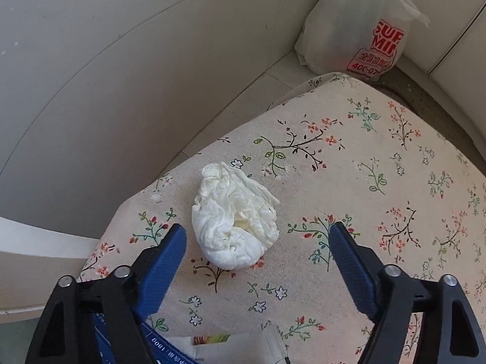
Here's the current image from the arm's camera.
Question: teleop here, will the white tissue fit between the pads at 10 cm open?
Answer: Yes

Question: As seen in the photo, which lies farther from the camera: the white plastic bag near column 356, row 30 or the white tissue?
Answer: Seen from the camera, of the white plastic bag near column 356, row 30 and the white tissue the further one is the white plastic bag.

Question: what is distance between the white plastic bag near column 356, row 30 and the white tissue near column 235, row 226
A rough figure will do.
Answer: The distance separating the white plastic bag near column 356, row 30 and the white tissue near column 235, row 226 is roughly 52 cm.

